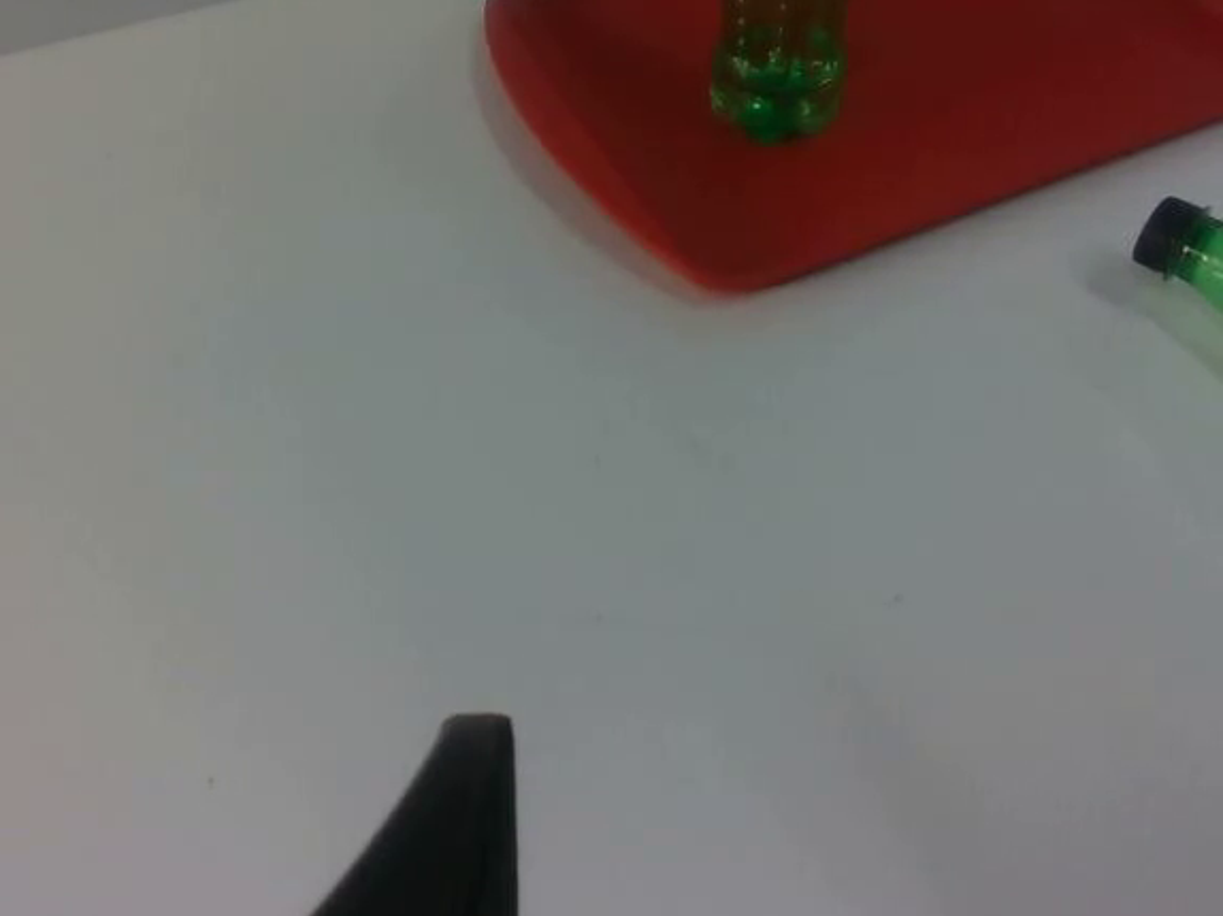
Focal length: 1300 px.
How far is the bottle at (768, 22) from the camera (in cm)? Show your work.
True size ≈ 5.2 cm
Edges: (723, 21), (842, 25)
Size in pixels = √((842 − 723)² + (25 − 21)²) = 119 px
Distance from the camera = focal length × true size / size in pixels = 1300 × 5.2 / 119 = 56.8 cm
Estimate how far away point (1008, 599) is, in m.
0.46
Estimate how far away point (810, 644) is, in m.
0.45
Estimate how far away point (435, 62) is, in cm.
68.0
